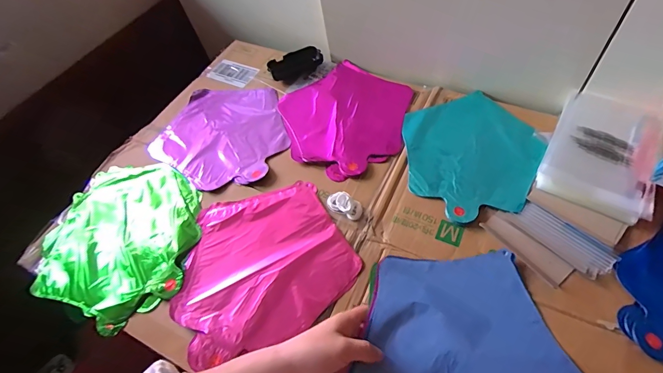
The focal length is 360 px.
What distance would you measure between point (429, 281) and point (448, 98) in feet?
1.177

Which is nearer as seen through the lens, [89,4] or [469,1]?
[469,1]

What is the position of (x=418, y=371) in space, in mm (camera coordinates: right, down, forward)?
(94, 198, 390)

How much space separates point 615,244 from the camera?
45.1 centimetres

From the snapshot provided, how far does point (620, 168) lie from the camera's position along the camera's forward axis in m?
0.489

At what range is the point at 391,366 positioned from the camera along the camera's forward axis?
1.294ft

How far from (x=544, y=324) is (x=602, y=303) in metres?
0.081

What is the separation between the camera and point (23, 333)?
3.710ft

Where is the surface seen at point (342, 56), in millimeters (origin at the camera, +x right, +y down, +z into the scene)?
(23, -270, 737)

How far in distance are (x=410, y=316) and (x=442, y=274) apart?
74 mm

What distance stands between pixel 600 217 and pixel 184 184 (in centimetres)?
62.9

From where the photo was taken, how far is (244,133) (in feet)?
2.162

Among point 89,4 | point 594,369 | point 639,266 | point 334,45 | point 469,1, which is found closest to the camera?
point 594,369

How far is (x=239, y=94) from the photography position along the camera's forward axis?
28.40 inches

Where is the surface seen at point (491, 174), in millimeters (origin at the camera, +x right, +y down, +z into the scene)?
(244, -19, 538)

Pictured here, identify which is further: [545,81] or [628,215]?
[545,81]

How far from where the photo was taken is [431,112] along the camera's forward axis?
0.631m

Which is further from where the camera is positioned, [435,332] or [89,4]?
[89,4]

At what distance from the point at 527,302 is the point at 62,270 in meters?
0.655

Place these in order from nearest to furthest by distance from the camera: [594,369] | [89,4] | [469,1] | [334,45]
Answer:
[594,369], [469,1], [334,45], [89,4]

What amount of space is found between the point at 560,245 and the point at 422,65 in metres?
0.375

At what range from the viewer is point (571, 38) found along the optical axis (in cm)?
57.2

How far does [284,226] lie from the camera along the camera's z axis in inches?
21.29
